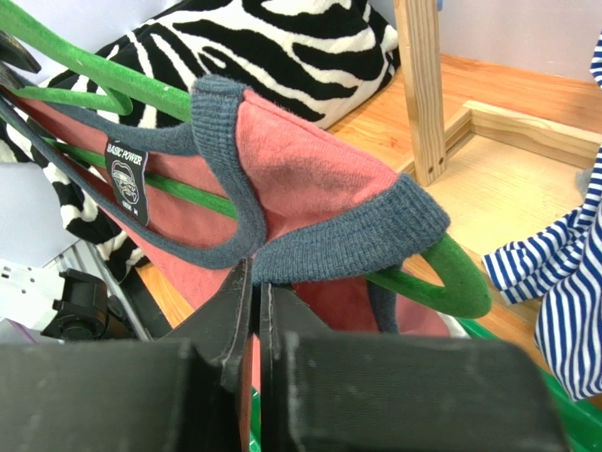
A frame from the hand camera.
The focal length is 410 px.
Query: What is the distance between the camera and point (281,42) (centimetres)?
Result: Roughly 64.9 cm.
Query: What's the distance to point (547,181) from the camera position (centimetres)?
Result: Roughly 55.6 cm from the viewpoint.
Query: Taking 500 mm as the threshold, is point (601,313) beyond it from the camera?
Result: no
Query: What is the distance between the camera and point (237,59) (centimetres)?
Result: It's roughly 62.8 cm from the lens.
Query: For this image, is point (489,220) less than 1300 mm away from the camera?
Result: yes
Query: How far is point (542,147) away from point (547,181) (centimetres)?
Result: roughly 5.1 cm
